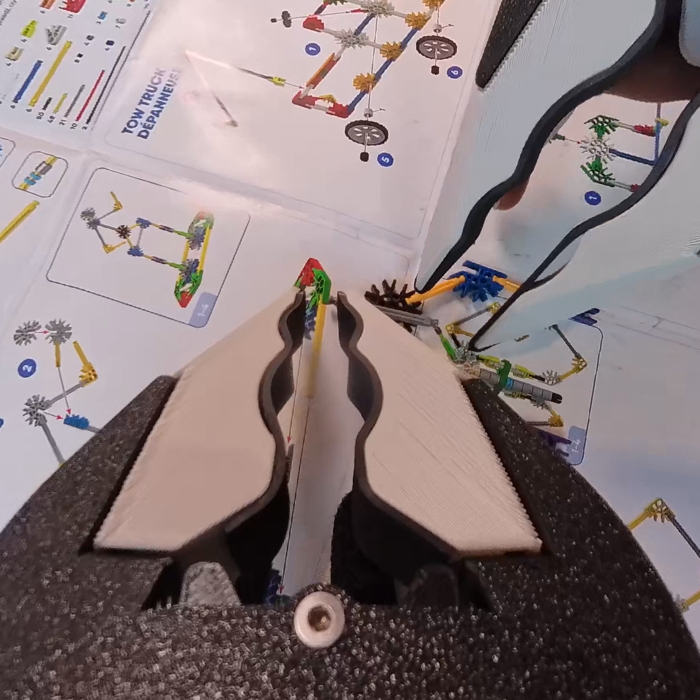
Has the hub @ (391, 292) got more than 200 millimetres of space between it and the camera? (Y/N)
N.
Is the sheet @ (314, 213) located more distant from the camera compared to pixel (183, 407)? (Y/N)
Y.
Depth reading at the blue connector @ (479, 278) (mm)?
175 millimetres.
